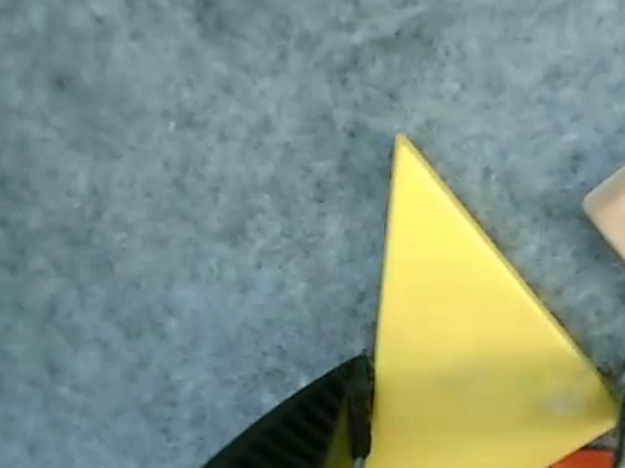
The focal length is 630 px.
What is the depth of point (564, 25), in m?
0.097
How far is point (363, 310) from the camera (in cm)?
11.8
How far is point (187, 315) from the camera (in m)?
0.119
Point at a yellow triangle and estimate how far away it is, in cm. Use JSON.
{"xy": [488, 394], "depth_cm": 11.7}
